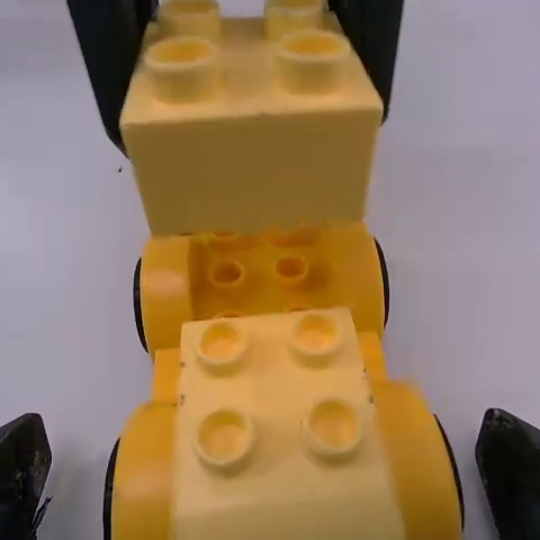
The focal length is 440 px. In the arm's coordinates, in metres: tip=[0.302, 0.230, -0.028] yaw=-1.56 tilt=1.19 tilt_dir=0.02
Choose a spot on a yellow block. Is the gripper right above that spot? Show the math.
Yellow block: at (288, 474)
Where the gripper would land: (264, 436)
Error right in the picture ≈ 0.005 m
Error up in the picture ≈ -0.016 m
Picture right, in the arm's axes = (cos(yaw), sin(yaw)) = (cos(-1.56), sin(-1.56)) = (0.011, -1.000)
Picture up, in the arm's axes = (-sin(yaw), cos(yaw)) = (1.000, 0.011)
Move = error right * picture right + error up * picture up = 0.005 * (0.011, -1.000) + (-0.016) * (1.000, 0.011) = (-0.016, -0.005) m
New position = tip + move = (0.302, 0.230) + (-0.016, -0.005) = (0.286, 0.225) m
Length of the move = sqrt((-0.016)^2 + (-0.005)^2) = 0.017 m
Lined up (within 0.02 m)? 0.017 < 0.02, so yes
